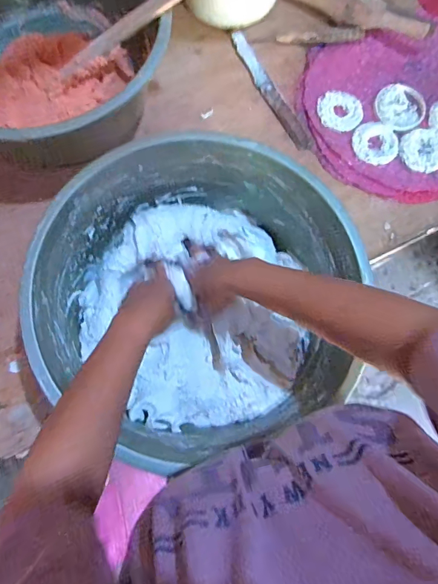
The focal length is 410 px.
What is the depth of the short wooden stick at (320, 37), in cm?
77.6
